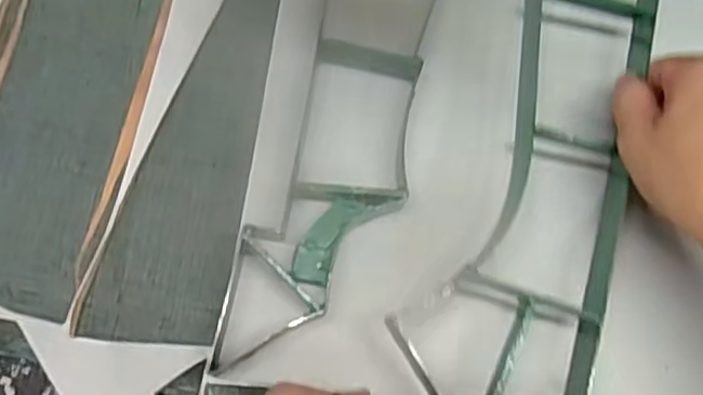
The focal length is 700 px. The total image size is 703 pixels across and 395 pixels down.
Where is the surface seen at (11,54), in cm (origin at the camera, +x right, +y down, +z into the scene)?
(-23.5, -9.9, 47.7)

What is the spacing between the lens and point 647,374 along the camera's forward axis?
0.434 meters

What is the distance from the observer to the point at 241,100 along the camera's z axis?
0.470 metres

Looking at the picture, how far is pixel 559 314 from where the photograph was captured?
435 millimetres

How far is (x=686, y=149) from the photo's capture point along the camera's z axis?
371 mm

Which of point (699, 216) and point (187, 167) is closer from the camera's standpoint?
point (699, 216)

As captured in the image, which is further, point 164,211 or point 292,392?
point 164,211

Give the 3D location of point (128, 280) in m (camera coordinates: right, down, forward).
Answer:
(-0.141, 0.052, 0.442)

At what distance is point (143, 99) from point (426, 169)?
196mm

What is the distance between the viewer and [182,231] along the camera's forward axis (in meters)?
0.452

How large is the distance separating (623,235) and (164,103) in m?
0.314

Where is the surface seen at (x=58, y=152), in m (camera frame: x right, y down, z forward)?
(-0.193, -0.030, 0.457)

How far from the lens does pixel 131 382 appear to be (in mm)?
425

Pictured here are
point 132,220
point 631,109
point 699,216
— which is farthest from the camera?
point 132,220

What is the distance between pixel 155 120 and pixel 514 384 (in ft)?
0.945

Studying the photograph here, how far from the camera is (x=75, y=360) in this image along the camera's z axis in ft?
1.389

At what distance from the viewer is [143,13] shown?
0.483 meters

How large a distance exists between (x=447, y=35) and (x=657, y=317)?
0.228m

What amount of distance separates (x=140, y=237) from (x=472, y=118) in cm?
23.2

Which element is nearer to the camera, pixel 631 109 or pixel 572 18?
pixel 631 109

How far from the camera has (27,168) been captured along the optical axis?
0.456m

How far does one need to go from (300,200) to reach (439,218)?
0.298 ft

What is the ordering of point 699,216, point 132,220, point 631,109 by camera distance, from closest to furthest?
point 699,216 < point 631,109 < point 132,220
